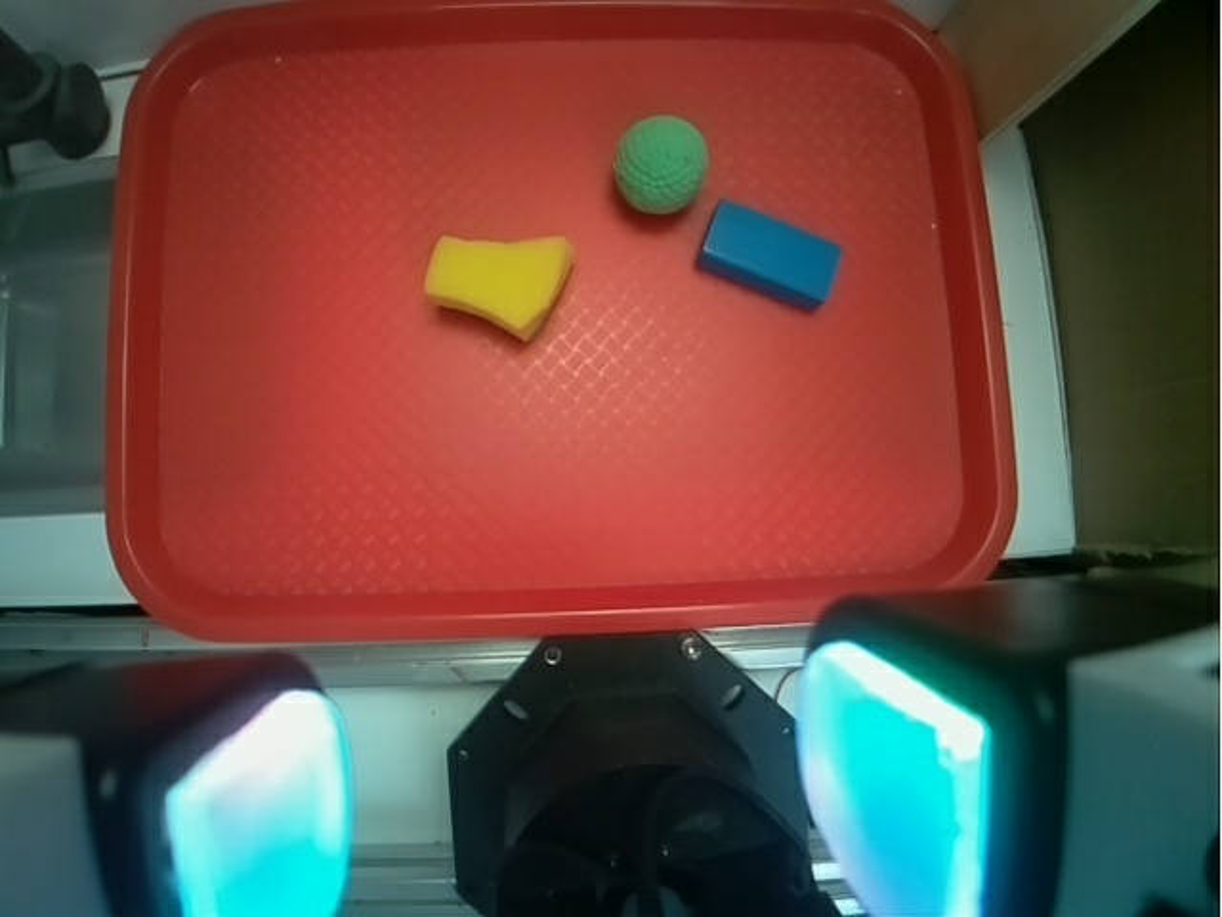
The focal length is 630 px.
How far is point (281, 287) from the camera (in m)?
0.298
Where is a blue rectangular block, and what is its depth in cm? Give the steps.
Pixel: (768, 255)
Edges: (707, 231), (833, 281)
Size in pixels = sqrt((833 - 707)^2 + (281 - 231)^2) = 136 px
Actual size ≈ 6.2 cm
Depth = focal length * actual size / size in pixels = 630 * 6.2 / 136 = 28.7 cm
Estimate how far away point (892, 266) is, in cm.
30.1
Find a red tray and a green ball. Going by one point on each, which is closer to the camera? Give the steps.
Red tray: at (556, 480), depth ≈ 29.4 cm
Green ball: at (663, 161), depth ≈ 26.6 cm
Depths: 26.6 < 29.4
Answer: green ball
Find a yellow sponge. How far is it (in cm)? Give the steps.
Pixel: (499, 281)
Edges: (435, 244), (558, 296)
Size in pixels = sqrt((558 - 435)^2 + (296 - 244)^2) = 134 px
Actual size ≈ 5.7 cm
Depth = focal length * actual size / size in pixels = 630 * 5.7 / 134 = 26.8 cm
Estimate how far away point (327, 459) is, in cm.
29.3
